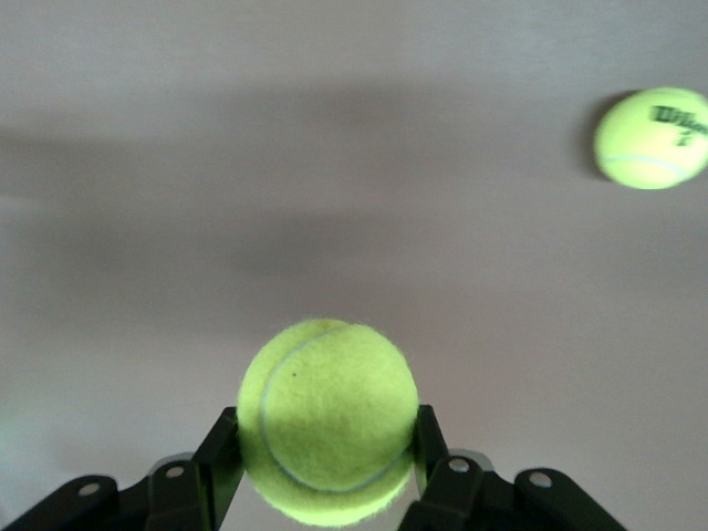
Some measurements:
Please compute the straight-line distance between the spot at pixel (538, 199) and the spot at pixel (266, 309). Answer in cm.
roughly 29 centimeters
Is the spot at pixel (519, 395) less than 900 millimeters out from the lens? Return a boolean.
True
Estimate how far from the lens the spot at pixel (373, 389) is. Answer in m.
Roughly 0.13 meters from the viewpoint.
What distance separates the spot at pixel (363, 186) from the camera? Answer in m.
The camera is 0.39 meters from the spot at pixel (363, 186).
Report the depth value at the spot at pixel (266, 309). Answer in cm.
Roughly 46 centimeters from the viewpoint.
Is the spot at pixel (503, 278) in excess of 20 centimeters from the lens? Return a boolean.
True
